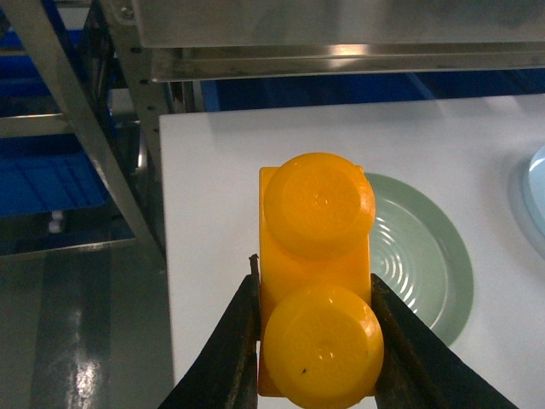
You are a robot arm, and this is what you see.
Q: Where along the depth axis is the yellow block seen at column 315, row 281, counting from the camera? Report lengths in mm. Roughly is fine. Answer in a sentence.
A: From the viewpoint of this photo, the yellow block seen at column 315, row 281 is 86 mm away.
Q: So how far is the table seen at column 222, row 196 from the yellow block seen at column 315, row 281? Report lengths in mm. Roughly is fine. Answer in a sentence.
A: Between the table seen at column 222, row 196 and the yellow block seen at column 315, row 281, the distance is 267 mm.
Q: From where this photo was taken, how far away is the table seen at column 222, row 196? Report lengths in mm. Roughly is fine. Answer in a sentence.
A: The depth of the table seen at column 222, row 196 is 342 mm.
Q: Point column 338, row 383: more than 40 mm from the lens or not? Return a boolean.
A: True
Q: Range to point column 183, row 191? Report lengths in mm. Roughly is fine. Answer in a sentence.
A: The camera is separated from point column 183, row 191 by 340 mm.
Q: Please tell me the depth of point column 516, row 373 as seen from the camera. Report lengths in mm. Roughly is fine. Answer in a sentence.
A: From where the picture was taken, point column 516, row 373 is about 295 mm away.
